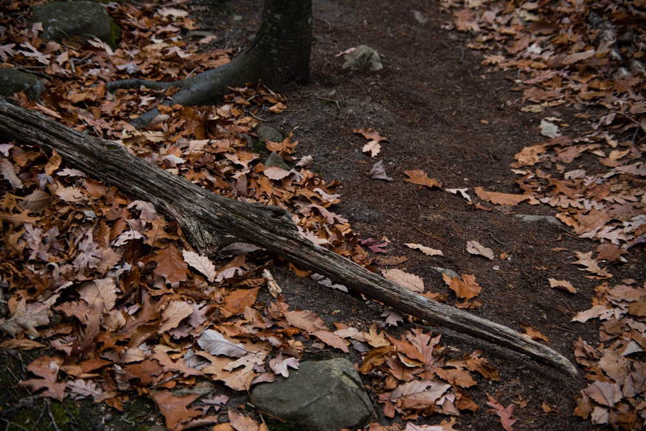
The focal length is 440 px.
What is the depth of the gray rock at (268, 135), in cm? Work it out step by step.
Edges: (257, 133), (282, 135)
Physical size ≈ 27.2 cm
Size in pixels = sqrt((282 - 257)^2 + (135 - 133)^2) = 25 px
Distance = focal length * physical size / size in pixels = 440 * 27.2 / 25 = 478.7 cm
